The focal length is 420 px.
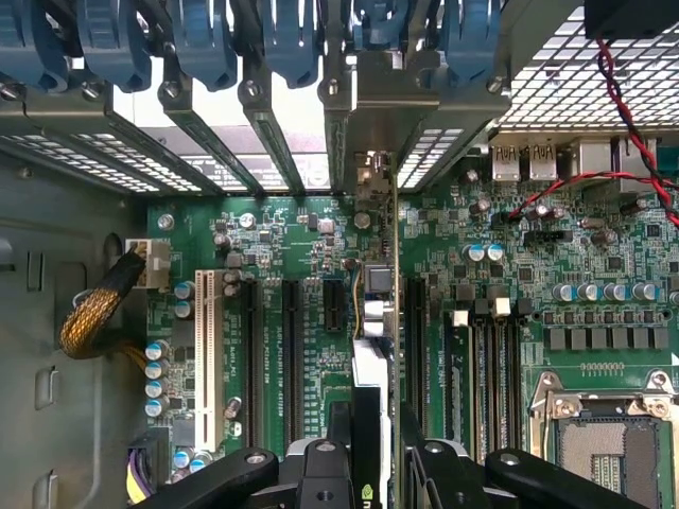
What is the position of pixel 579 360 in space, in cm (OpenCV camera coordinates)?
(12.2, 5.1, 20.9)

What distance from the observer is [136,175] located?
0.170 metres

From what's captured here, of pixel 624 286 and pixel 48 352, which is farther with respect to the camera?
pixel 624 286

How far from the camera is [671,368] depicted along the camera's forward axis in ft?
0.685

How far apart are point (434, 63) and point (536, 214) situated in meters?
0.133

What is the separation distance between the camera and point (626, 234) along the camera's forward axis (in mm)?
212

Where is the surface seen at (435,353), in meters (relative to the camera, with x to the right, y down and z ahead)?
(0.049, 0.048, 0.210)

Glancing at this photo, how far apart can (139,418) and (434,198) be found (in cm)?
18.8

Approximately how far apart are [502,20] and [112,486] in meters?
0.233

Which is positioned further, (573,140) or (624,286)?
(624,286)

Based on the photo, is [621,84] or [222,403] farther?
[222,403]

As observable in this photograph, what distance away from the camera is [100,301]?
146mm

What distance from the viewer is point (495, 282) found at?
0.695 ft

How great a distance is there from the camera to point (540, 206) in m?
0.204

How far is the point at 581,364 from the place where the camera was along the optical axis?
0.686 feet

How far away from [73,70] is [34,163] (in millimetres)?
60

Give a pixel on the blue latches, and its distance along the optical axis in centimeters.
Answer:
[202, 47], 9.1 centimeters

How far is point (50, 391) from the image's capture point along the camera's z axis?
152 mm
